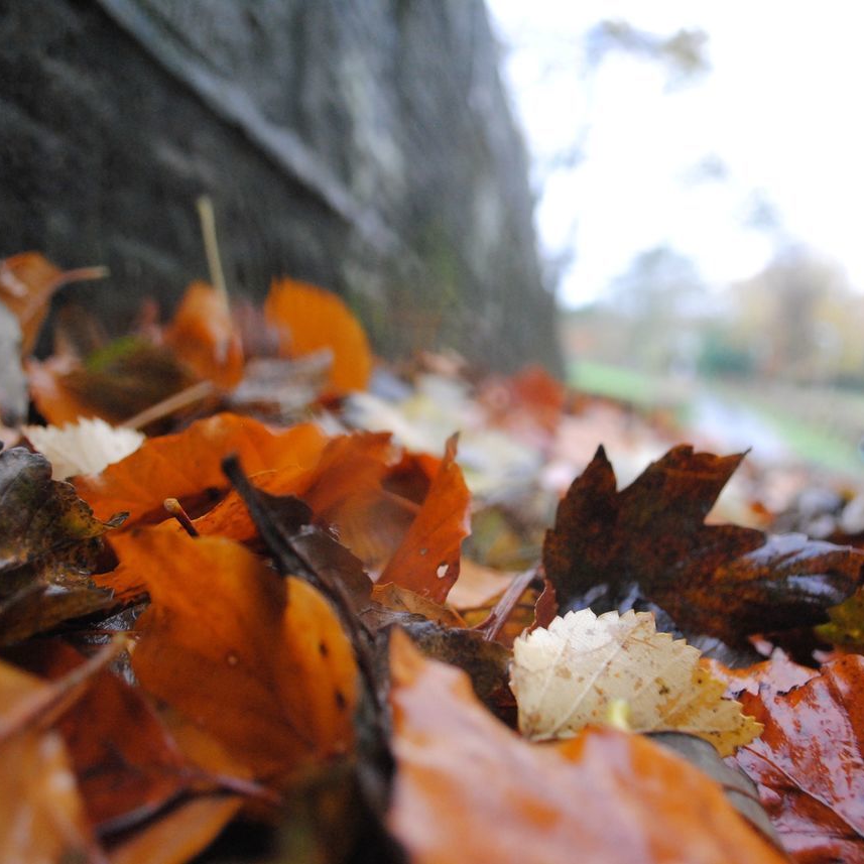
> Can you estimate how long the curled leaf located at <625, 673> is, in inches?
1.8 in end to end.
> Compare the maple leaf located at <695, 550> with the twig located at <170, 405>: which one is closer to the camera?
The maple leaf is closer.
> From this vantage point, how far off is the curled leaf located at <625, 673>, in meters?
It's roughly 0.159 m from the lens.
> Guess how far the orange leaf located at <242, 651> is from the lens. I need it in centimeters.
About 14.3 cm from the camera.
